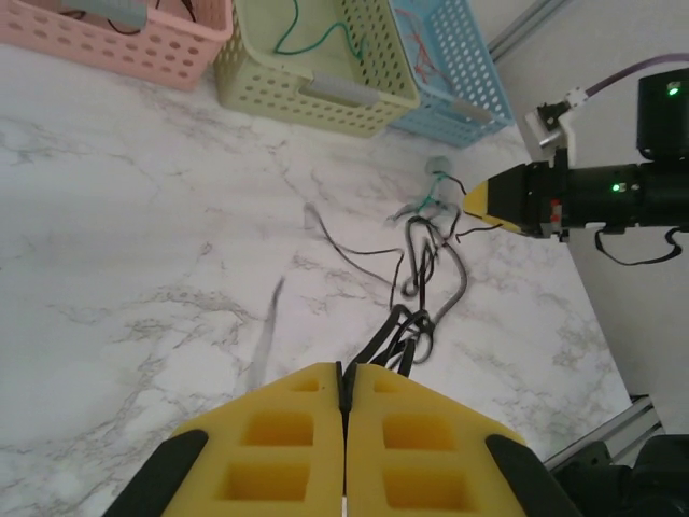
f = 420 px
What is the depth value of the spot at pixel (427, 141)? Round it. About 60 centimetres from the camera.
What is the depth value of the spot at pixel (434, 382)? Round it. About 44 centimetres from the camera.
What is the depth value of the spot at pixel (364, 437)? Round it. About 6 centimetres from the camera.
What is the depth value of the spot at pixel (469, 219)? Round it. About 59 centimetres from the camera.
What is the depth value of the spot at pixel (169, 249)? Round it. About 33 centimetres from the camera.
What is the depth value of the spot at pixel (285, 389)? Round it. About 8 centimetres from the camera.
